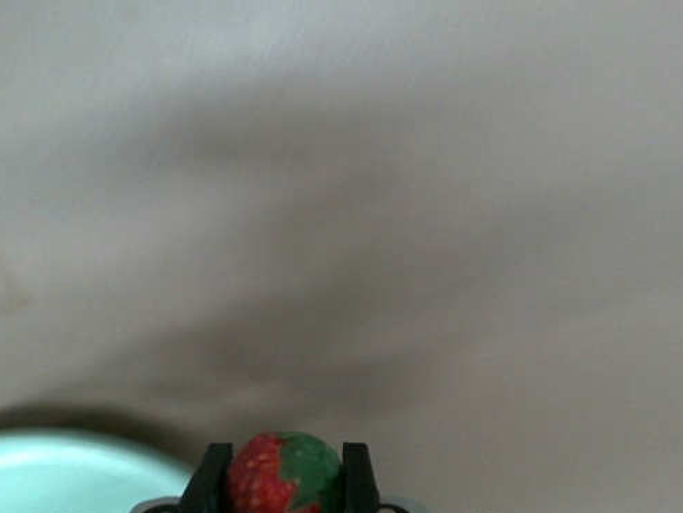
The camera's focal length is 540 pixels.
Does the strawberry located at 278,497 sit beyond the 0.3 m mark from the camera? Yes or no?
no

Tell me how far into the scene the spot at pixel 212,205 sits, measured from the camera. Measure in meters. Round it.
0.20

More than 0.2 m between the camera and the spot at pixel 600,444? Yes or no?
yes

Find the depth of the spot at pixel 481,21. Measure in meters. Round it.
0.19

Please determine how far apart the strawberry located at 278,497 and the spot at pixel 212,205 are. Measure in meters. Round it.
0.11

